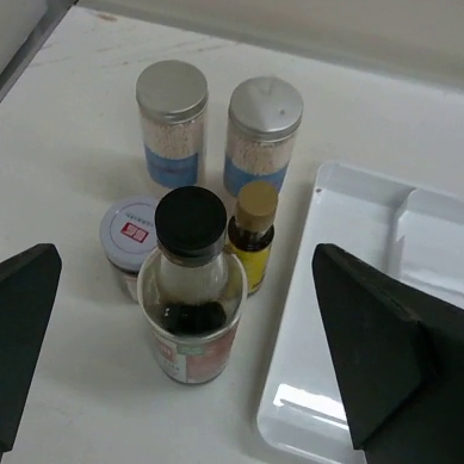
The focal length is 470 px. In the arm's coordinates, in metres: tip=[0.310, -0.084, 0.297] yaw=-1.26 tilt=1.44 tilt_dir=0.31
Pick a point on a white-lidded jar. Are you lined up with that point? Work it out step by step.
White-lidded jar: pixel (264, 106)
Going straight down, the gripper lands at: (176, 403)
Offset right in the image ~ 0.061 m
Offset up in the image ~ 0.192 m
Image right, in the arm's axes = (cos(yaw), sin(yaw)) = (cos(-1.26), sin(-1.26)) = (0.306, -0.952)
Image up, in the arm's axes = (-sin(yaw), cos(yaw)) = (0.952, 0.306)
Move = offset right * image right + offset up * image up = 0.061 * (0.306, -0.952) + 0.192 * (0.952, 0.306) = (0.201, 0.001) m
Target = tip + move = (0.310, -0.084) + (0.201, 0.001) = (0.511, -0.083) m
Distance to move = sqrt(0.201**2 + 0.001**2) = 0.201 m
Lined up (within 0.02 m)? 0.201 >= 0.02, so no
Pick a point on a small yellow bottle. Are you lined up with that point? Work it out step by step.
Small yellow bottle: pixel (251, 226)
Going straight down, the gripper lands at: (176, 403)
Offset right in the image ~ 0.047 m
Offset up in the image ~ 0.095 m
Image right, in the arm's axes = (cos(yaw), sin(yaw)) = (cos(-1.26), sin(-1.26)) = (0.306, -0.952)
Image up, in the arm's axes = (-sin(yaw), cos(yaw)) = (0.952, 0.306)
Move = offset right * image right + offset up * image up = 0.047 * (0.306, -0.952) + 0.095 * (0.952, 0.306) = (0.105, -0.016) m
Target = tip + move = (0.310, -0.084) + (0.105, -0.016) = (0.415, -0.100) m
Distance to move = sqrt(0.105**2 + (-0.016)**2) = 0.106 m
Lined up (within 0.02 m)? 0.106 >= 0.02, so no
